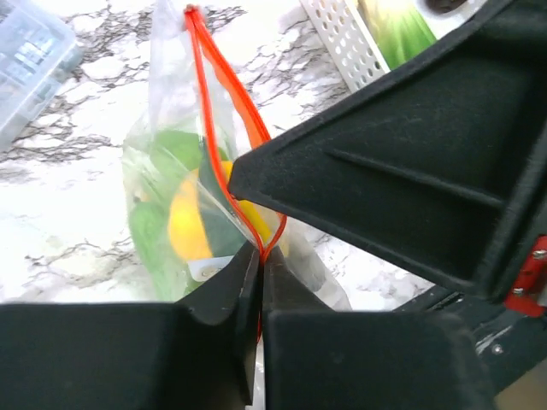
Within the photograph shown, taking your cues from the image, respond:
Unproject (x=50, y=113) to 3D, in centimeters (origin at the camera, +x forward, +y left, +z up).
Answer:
(32.3, 22.0, 9.4)

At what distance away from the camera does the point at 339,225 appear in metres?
0.101

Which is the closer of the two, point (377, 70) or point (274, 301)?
point (274, 301)

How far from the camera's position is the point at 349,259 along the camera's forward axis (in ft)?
1.225

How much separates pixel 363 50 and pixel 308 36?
3.48 inches

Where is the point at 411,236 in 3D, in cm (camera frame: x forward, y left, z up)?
(9.3, -3.8, -0.8)

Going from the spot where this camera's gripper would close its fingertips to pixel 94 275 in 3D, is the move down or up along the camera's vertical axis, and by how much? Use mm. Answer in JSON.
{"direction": "down", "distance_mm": 45}

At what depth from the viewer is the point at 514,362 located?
0.403 meters

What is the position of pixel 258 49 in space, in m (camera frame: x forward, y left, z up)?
(0.369, 0.019, 0.177)

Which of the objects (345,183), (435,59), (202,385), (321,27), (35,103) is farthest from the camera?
(321,27)

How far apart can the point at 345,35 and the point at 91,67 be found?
25.9 cm

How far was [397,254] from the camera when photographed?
90 mm

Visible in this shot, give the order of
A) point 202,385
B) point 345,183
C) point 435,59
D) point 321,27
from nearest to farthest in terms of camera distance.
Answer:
point 202,385, point 435,59, point 345,183, point 321,27

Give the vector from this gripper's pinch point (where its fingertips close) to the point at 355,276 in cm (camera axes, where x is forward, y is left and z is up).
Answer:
(22.4, -9.5, -5.6)

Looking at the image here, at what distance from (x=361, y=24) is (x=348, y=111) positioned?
0.262 m

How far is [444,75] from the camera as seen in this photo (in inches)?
3.22

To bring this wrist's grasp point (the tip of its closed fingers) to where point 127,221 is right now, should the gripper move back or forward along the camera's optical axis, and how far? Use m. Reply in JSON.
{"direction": "forward", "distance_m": 0.179}

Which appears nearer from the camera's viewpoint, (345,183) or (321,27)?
(345,183)

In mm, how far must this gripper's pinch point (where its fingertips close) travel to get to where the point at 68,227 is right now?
257

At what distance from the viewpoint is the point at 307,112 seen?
0.375 metres

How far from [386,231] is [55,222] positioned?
328 mm

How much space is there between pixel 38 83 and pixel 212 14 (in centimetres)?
18.7

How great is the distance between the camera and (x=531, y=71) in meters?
0.076

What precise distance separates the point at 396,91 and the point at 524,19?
28 mm

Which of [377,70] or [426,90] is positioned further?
[377,70]

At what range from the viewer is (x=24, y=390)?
0.028 metres

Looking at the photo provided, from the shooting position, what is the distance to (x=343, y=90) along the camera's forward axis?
0.385m
